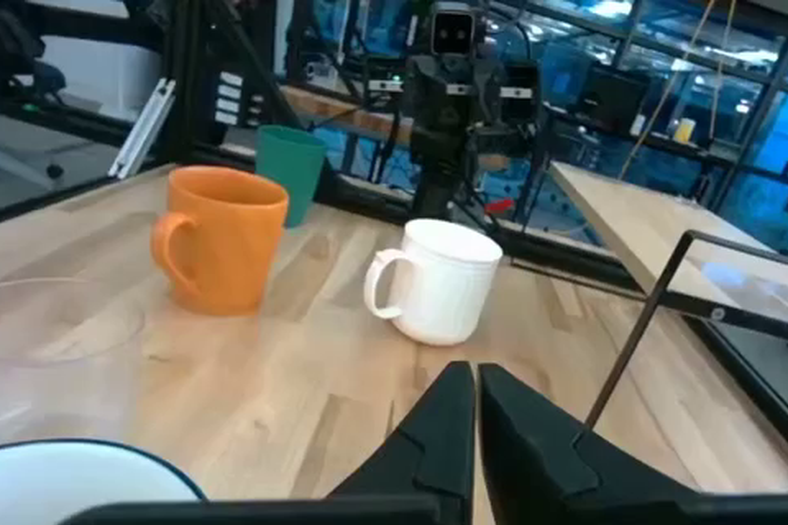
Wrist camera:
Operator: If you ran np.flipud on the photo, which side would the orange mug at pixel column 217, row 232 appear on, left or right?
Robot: left
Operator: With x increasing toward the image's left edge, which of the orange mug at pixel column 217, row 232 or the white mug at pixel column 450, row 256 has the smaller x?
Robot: the white mug
